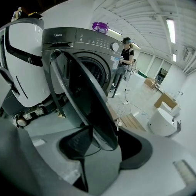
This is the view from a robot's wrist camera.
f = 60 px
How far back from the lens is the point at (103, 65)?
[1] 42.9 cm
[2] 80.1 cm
1
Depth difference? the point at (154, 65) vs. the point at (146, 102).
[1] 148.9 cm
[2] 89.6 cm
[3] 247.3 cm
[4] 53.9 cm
1
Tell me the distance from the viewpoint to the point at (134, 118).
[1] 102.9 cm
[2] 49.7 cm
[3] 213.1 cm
1
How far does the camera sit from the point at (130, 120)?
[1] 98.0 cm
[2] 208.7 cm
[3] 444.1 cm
1
